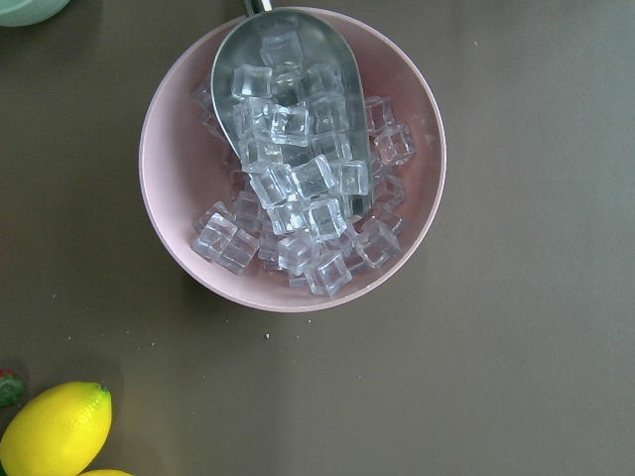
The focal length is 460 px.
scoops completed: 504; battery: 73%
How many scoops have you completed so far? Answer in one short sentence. I have completed 504 scoops so far.
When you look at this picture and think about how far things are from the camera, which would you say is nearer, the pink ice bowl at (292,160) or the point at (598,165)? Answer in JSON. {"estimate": "pink ice bowl at (292,160)"}
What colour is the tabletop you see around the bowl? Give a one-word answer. Brown
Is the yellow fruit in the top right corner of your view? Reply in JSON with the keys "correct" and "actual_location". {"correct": false, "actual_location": "bottom left corner"}
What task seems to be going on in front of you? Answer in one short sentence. Clear ice cubes seem to be getting scooped up with a metal scoop.
